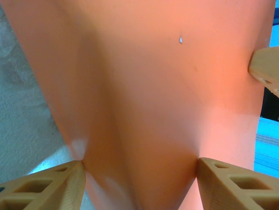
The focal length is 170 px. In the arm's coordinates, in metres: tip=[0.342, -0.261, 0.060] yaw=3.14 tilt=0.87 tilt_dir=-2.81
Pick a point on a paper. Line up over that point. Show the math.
Paper: pixel (144, 87)
Where the gripper would land: (139, 166)
Gap right in the image: about -0.013 m, after correcting for the viewing angle (in raw pixels, the point is right of the landing spot)
Gap up in the image: about 0.045 m
Image right, in the arm's axes = (cos(yaw), sin(yaw)) = (cos(3.14), sin(3.14)) = (-1.000, 0.002)
Image up, in the arm's axes = (-sin(yaw), cos(yaw)) = (-0.002, -1.000)
Move = gap right * image right + gap up * image up = -0.013 * (-1.000, 0.002) + 0.045 * (-0.002, -1.000) = (0.013, -0.045) m
New position = tip + move = (0.342, -0.261) + (0.013, -0.045) = (0.355, -0.306) m
Distance to move = sqrt(0.013^2 + (-0.045)^2) = 0.047 m
Already lined up (within 0.02 m)? 0.047 >= 0.02, so no
